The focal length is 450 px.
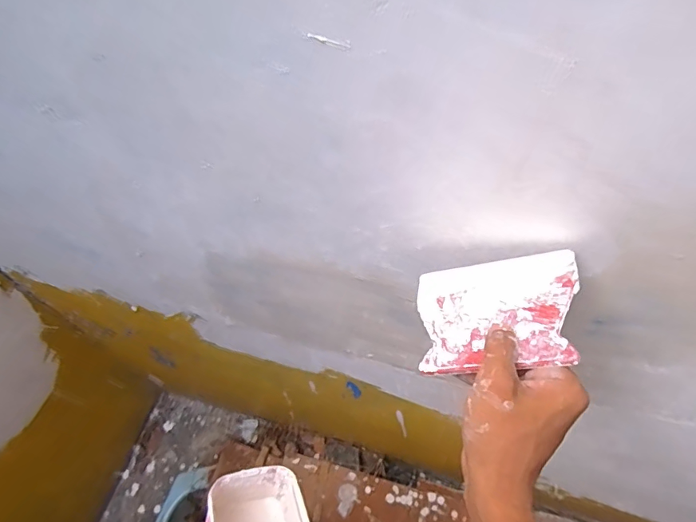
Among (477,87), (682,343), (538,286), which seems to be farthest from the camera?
(682,343)

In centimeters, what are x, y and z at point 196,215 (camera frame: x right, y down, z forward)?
(-16.4, -4.9, 48.4)

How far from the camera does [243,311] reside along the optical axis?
0.688 meters

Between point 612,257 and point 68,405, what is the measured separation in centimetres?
120.1

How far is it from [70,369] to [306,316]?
0.766 meters

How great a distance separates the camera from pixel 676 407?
533 mm

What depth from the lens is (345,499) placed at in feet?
4.000

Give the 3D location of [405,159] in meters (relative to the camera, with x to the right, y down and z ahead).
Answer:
(0.043, -0.076, 0.336)

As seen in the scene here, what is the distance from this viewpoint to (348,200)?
15.69 inches

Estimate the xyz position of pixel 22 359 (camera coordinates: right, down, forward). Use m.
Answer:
(-0.704, 0.213, 0.969)

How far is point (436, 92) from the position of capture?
27.9 centimetres

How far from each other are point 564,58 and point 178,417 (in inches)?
58.40

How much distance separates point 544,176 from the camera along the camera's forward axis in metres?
0.315

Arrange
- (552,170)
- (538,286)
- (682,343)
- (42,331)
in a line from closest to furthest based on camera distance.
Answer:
(552,170)
(538,286)
(682,343)
(42,331)

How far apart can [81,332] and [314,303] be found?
2.586 feet

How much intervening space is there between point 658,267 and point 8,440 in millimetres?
1219

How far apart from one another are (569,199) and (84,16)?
375mm

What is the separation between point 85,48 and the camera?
1.130 ft

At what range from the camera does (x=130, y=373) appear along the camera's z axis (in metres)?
1.235

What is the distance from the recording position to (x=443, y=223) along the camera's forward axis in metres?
0.385

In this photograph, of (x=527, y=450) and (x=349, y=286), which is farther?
(x=349, y=286)

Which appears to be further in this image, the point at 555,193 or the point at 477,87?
the point at 555,193

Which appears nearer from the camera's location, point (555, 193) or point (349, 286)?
point (555, 193)
